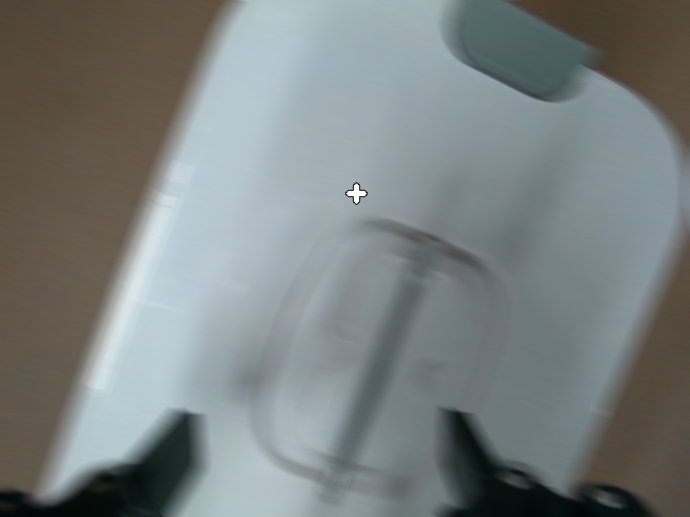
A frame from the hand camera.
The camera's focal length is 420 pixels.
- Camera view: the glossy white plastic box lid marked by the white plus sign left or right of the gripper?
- right
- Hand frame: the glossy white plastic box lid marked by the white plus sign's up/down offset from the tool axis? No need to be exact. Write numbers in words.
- up nine centimetres
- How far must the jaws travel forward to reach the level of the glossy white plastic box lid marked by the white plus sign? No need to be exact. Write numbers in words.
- three centimetres
